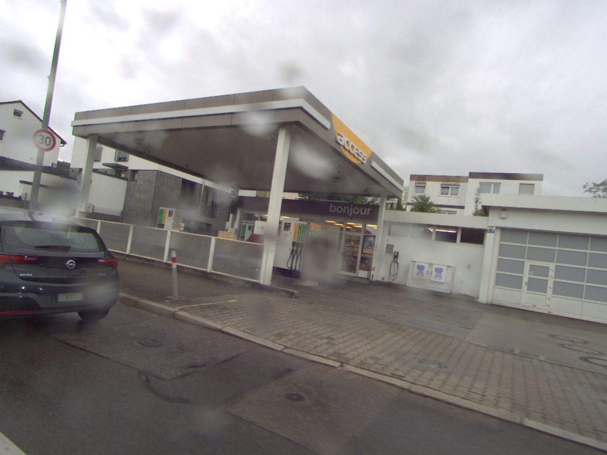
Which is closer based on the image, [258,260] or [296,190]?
[258,260]

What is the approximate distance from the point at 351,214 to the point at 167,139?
9608mm

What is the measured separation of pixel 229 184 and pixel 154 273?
1240 cm

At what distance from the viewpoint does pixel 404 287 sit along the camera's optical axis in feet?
56.6

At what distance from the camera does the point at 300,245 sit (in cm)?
1339

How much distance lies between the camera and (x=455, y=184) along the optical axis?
40276 mm

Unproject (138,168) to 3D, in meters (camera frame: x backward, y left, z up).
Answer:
(-25.27, 11.34, 3.91)

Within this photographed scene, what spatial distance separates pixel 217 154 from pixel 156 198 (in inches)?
425

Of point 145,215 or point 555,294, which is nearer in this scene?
point 555,294

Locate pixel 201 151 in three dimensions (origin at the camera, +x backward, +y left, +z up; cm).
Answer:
(-1544, 427, 304)

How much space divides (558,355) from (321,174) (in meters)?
11.0

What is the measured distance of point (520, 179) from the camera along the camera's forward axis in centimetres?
3615

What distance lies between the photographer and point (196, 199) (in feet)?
90.4

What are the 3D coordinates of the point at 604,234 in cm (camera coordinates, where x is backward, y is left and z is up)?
(-1453, -1122, -26)

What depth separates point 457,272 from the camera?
56.6ft

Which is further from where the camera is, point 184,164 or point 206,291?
point 184,164

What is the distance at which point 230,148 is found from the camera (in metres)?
14.2

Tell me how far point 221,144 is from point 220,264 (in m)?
5.25

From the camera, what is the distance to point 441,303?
14134mm

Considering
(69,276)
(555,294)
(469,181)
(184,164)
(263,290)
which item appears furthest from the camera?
(469,181)

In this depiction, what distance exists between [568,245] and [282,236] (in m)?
11.4

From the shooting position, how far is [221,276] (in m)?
10.5

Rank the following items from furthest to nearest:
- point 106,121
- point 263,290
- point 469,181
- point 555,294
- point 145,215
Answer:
1. point 469,181
2. point 145,215
3. point 555,294
4. point 106,121
5. point 263,290
